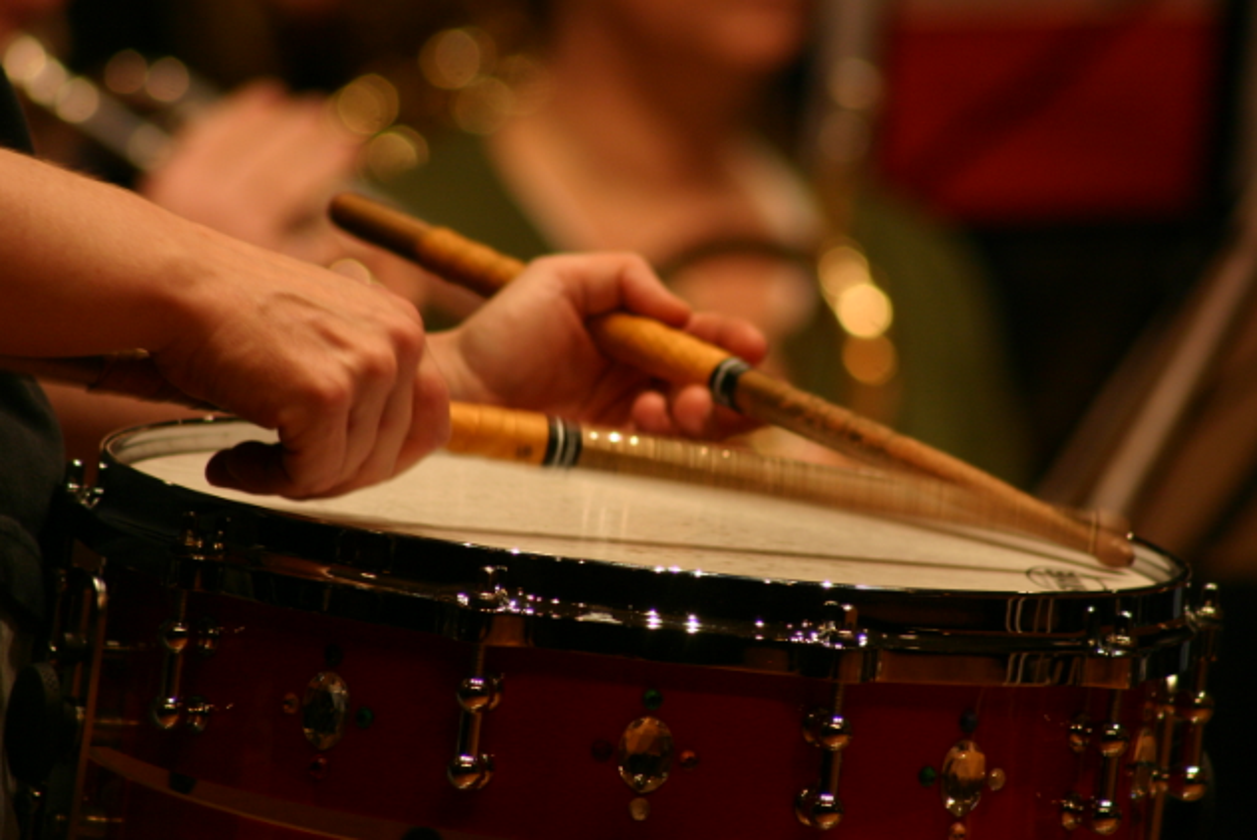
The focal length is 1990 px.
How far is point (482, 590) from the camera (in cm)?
58.5
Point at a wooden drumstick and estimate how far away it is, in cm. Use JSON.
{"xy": [717, 373], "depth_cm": 73.1}
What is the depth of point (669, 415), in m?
0.792
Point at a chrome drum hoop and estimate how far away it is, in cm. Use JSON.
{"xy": [625, 596], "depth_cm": 58.7}
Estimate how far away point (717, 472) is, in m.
0.673
